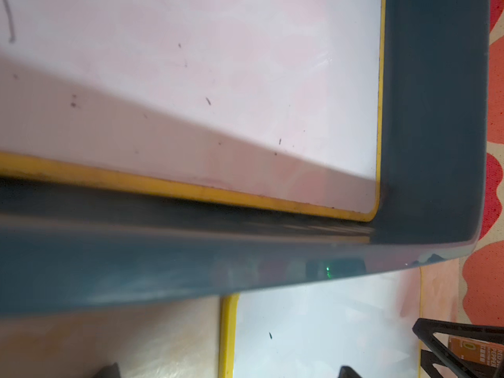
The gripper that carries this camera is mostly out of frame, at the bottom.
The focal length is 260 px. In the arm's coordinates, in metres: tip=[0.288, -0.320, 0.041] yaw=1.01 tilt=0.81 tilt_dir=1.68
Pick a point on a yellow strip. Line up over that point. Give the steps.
Yellow strip: pixel (229, 304)
Where the gripper would land: (193, 352)
Gap right in the image ≈ 0.020 m
Gap up in the image ≈ 0.016 m
Image right, in the arm's axes = (cos(yaw), sin(yaw)) = (cos(1.01), sin(1.01)) = (0.532, 0.847)
Image up, in the arm's axes = (-sin(yaw), cos(yaw)) = (-0.847, 0.532)
Move = gap right × image right + gap up × image up = 0.020 × (0.532, 0.847) + 0.016 × (-0.847, 0.532) = (-0.003, 0.025) m
New position = tip + move = (0.288, -0.320) + (-0.003, 0.025) = (0.285, -0.295) m
Length of the move = √((-0.003)² + 0.025²) = 0.025 m
Lined up already (within 0.02 m)? 0.025 ≥ 0.02, so no
